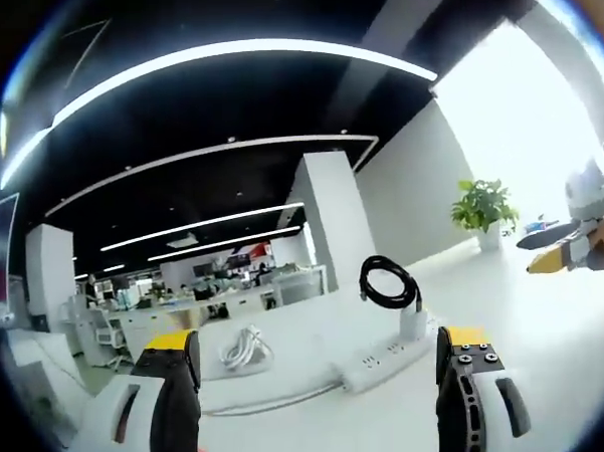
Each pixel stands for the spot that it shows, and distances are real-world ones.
Next, the distance between the spot at 438,72 and the spot at 275,145.

around 2.54 metres

Which of the spot at 438,72 and the spot at 389,387 is at the greater distance from the camera?

the spot at 438,72

Estimate depth: the spot at 380,191.

around 3.51 metres

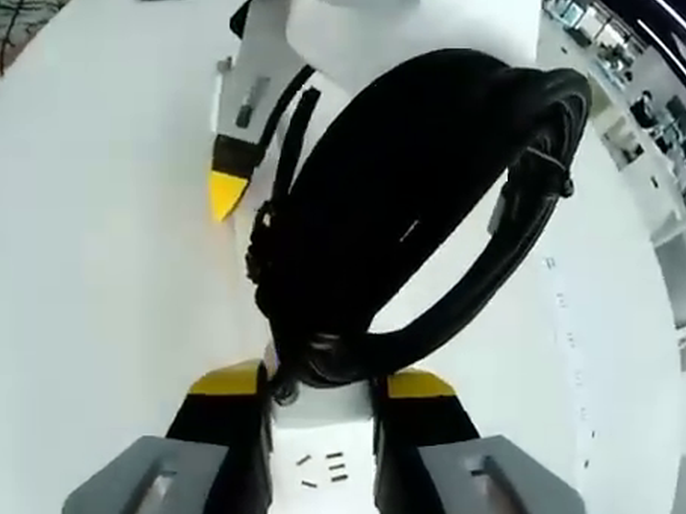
Next, the distance between the spot at 197,123 and the spot at 173,2.

around 0.25 metres

Which of the spot at 197,303 and the spot at 197,123 is at the greater distance from the camera?

the spot at 197,123

Estimate depth: the spot at 523,352.

around 0.23 metres

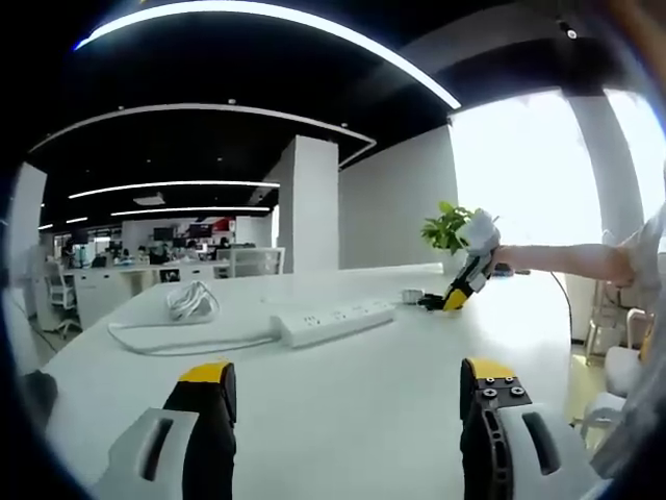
Next, the distance between the spot at 471,109 and the spot at 359,348.

around 3.03 metres

Which of the spot at 476,225 and the spot at 359,348 is at the greater distance from the camera?

the spot at 476,225

Estimate depth: the spot at 341,158.

around 3.71 metres

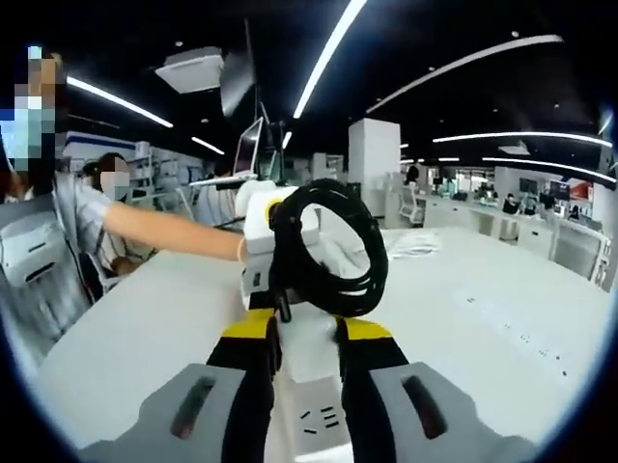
Next, the distance between the spot at 407,306 and the spot at 218,388.

around 0.27 metres

Which of the spot at 285,101 and the spot at 294,59 is at the greater distance from the camera?

the spot at 285,101

Estimate depth: the spot at 359,128.

around 4.41 metres

